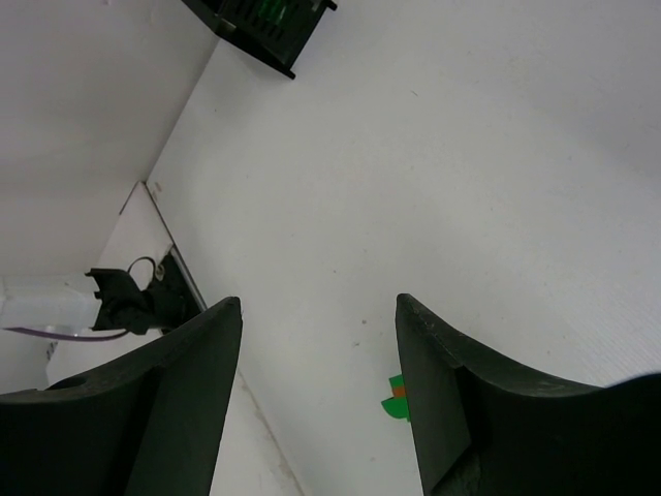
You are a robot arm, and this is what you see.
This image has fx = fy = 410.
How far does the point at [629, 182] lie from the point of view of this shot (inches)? Approx. 12.3 inches
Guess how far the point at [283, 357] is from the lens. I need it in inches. Approx. 20.6 inches
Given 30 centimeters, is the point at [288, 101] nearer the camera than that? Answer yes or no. No
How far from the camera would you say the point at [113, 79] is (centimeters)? Approx. 64.7 centimeters
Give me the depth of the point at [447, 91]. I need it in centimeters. Approx. 41.3 centimeters
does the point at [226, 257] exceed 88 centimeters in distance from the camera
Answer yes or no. No
